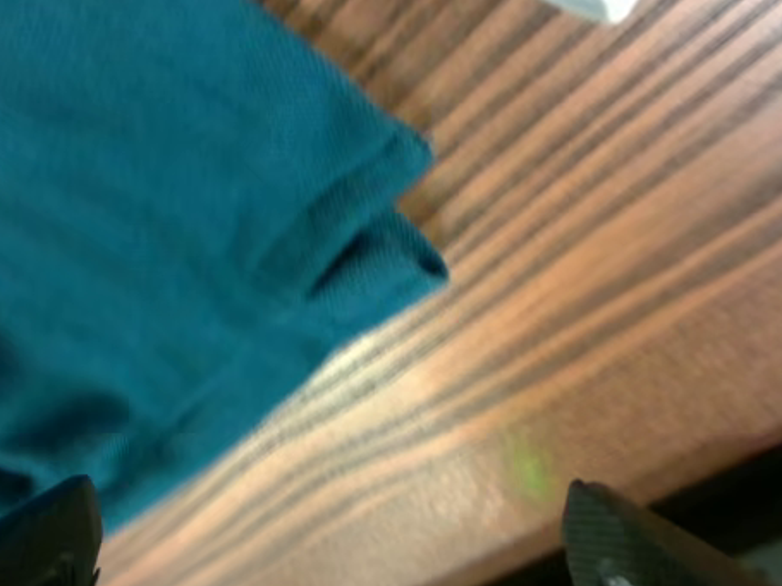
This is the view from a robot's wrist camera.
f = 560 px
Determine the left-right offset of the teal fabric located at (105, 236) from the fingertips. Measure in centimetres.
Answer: 5.2 centimetres to the left
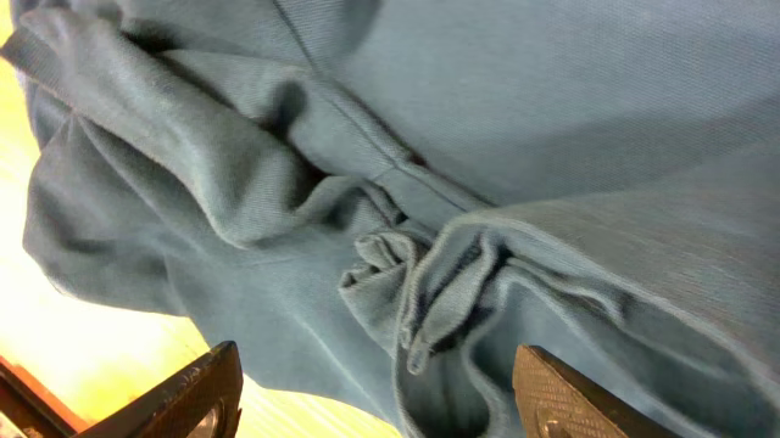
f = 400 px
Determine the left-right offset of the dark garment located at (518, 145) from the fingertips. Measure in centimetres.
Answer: 5.4 centimetres to the right
